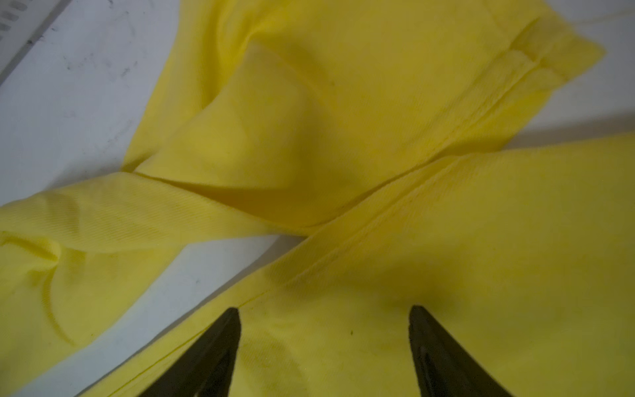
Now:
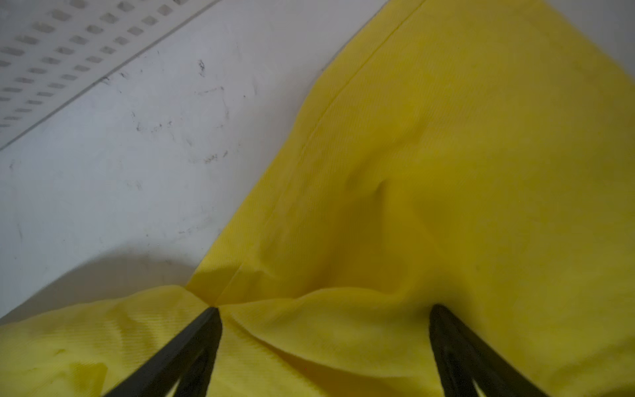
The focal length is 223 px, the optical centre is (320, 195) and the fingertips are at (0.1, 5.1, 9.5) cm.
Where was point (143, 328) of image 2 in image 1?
[66, 197]
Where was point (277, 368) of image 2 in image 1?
[169, 192]
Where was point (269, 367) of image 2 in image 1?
[163, 194]
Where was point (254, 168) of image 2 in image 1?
[157, 67]
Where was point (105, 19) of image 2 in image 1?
out of view
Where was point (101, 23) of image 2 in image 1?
out of view
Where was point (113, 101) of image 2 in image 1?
[48, 53]
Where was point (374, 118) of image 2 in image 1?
out of view
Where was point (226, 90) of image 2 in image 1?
[130, 12]
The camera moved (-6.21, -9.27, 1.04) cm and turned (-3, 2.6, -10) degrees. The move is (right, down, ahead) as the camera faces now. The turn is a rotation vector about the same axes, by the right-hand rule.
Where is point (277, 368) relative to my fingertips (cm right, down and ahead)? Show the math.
Match in image 1: (169, 192)
Lens distortion: small
With the camera's turn undone = (169, 192) rotated by (3, -2.6, 10) degrees = (157, 152)
Parallax in y = 152 - 368 = -216 px
Pixels from centre = 152 - 195 = -43 px
Depth = (focal length * move down - pixels from centre * move ahead) / parallax = (223 * (-9.27) - (-43) * 1.04) / (-216) = (-2067.21 - (-44.72)) / (-216) = -2022.49 / (-216) = 9.4 cm
Right of the camera ~ -1.8 cm
Down from the camera ~ 6.8 cm
Offset = (right, down, depth) - fingertips = (-1.8, 6.8, 9.4) - (0.1, 5.1, 9.5) = (-1.9, 1.7, -0.1) cm
Between the fingers? maybe
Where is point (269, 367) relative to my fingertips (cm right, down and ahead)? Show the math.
Match in image 1: (163, 194)
Lens distortion: small
With the camera's turn undone = (163, 194) rotated by (3, -2.6, 10) degrees = (150, 153)
Parallax in y = 153 - 367 = -214 px
Pixels from centre = 153 - 195 = -42 px
Depth = (focal length * move down - pixels from centre * move ahead) / parallax = (223 * (-9.27) - (-42) * 1.04) / (-214) = (-2067.21 - (-43.68)) / (-214) = -2023.53 / (-214) = 9.5 cm
Right of the camera ~ -2.2 cm
Down from the camera ~ 6.9 cm
Offset = (right, down, depth) - fingertips = (-2.2, 6.9, 9.5) - (0.1, 5.1, 9.5) = (-2.3, 1.8, 0.0) cm
Between the fingers? maybe
